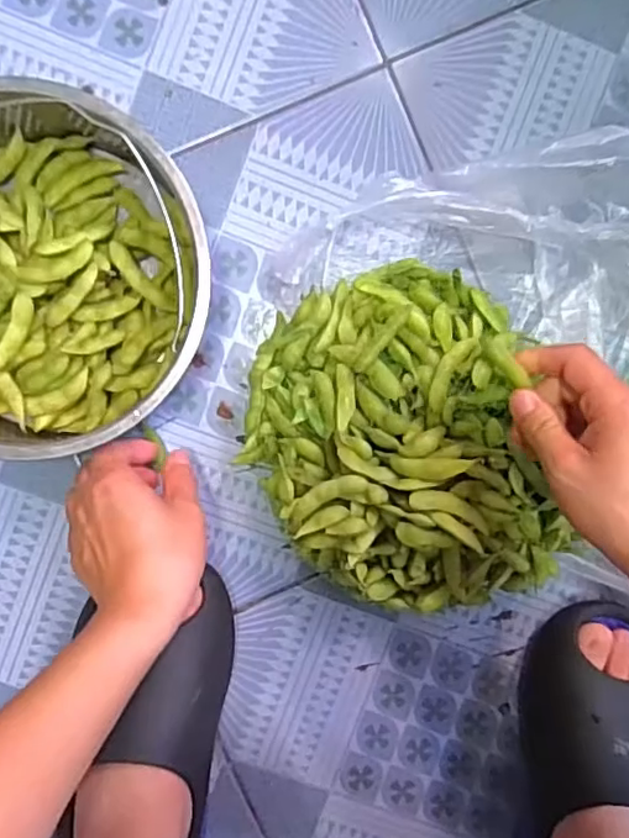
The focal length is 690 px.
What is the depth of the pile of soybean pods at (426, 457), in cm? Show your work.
Endpoints: (405, 259), (407, 611)
Actual size ≈ 23.2 cm
Size in the image = √((407 - 405)² + (611 - 259)²) = 352 px
Depth = focal length × actual size / size in the image = 690 × 23.2 / 352 = 45.5 cm
